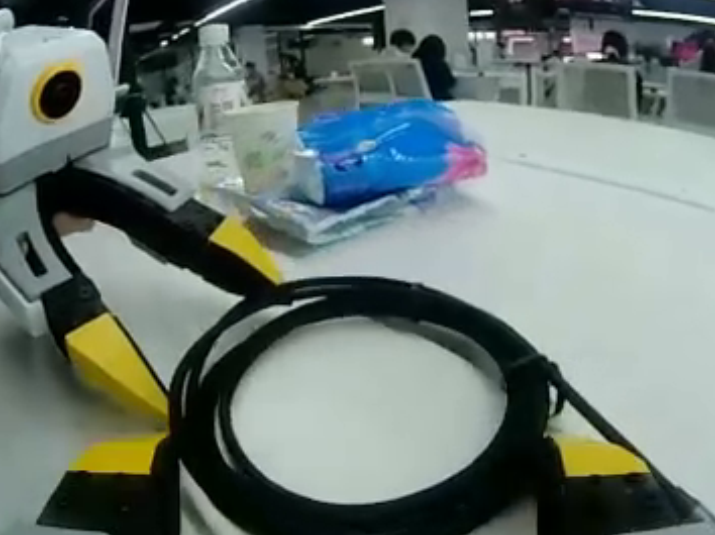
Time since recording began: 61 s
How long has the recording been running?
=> 61 seconds
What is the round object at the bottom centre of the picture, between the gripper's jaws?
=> It is a coil of black cable.
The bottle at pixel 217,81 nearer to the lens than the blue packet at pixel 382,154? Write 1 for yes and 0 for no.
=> 0
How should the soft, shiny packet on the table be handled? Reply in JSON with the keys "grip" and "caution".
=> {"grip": "hold it gently around its sides", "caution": "avoid squeezing hard or tearing the plastic wrapping"}
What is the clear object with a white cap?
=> It is a transparent plastic bottle.
